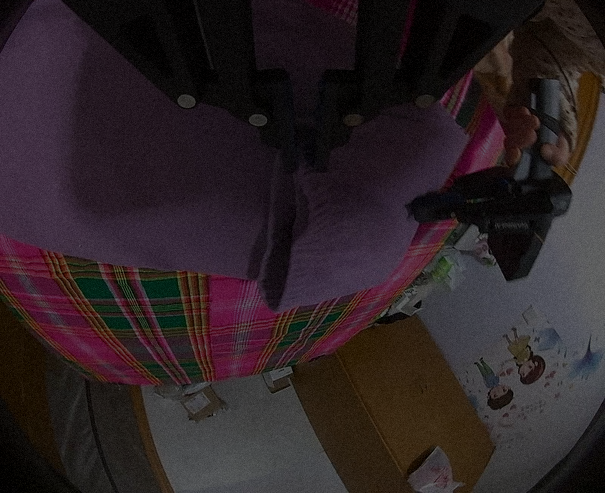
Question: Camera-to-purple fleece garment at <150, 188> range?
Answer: 116 millimeters

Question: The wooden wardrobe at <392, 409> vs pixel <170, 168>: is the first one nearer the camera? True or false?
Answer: false

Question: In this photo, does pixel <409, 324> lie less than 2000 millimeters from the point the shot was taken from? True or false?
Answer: true

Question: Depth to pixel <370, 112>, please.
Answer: 72 millimeters

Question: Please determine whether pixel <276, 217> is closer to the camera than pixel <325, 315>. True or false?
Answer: true

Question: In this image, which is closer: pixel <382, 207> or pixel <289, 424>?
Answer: pixel <382, 207>

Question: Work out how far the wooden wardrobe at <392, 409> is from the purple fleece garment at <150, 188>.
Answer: 1235 millimeters

